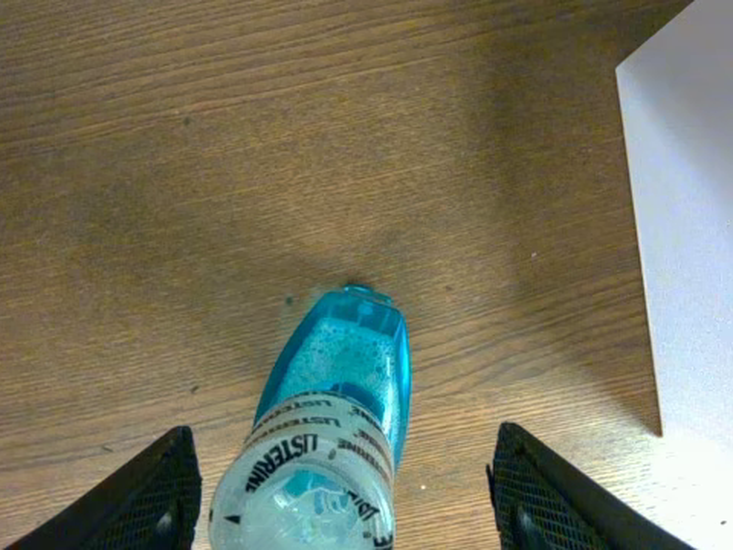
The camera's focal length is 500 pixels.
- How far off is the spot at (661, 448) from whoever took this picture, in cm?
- The camera is 25.2cm from the spot at (661, 448).
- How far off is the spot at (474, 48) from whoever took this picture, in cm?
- The camera is 25.6cm from the spot at (474, 48).
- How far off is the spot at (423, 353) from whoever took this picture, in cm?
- The camera is 25.4cm from the spot at (423, 353).
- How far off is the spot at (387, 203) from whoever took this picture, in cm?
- The camera is 25.5cm from the spot at (387, 203).
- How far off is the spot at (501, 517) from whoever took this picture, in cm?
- The camera is 9.2cm from the spot at (501, 517).
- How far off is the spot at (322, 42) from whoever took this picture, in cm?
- The camera is 25.7cm from the spot at (322, 42).
